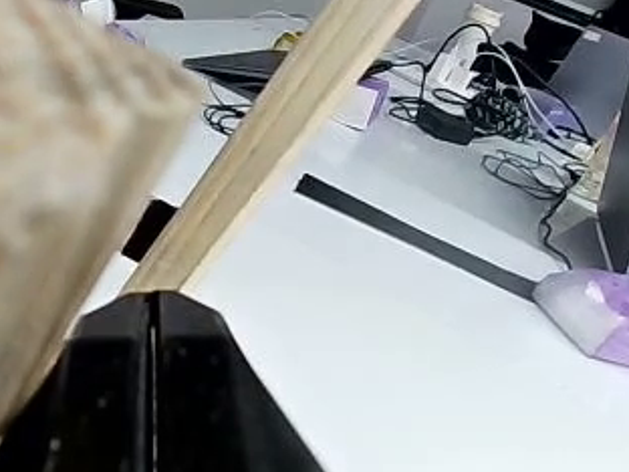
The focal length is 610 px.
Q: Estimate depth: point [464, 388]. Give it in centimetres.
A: Around 47.8 cm
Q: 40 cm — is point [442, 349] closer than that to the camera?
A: No
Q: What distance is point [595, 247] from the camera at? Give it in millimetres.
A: Around 929 mm
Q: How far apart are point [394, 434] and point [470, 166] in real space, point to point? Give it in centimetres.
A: Around 73.5 cm
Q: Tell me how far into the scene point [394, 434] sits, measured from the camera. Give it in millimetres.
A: Around 394 mm
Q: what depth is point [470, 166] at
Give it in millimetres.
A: Around 1065 mm
